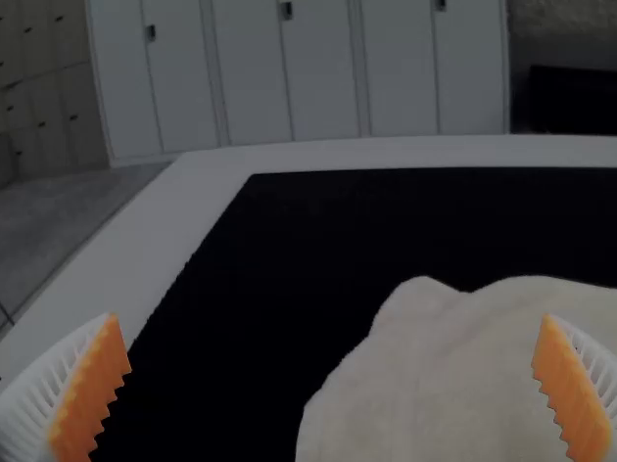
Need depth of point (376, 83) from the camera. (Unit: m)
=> 3.42
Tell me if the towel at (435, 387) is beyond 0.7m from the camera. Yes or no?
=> no
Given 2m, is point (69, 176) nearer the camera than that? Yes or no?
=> no
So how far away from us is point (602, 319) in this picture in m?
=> 0.42
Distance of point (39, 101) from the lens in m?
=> 3.87
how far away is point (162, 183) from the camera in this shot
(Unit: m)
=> 0.97
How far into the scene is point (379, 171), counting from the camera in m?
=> 0.87
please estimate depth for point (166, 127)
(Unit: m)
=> 3.81
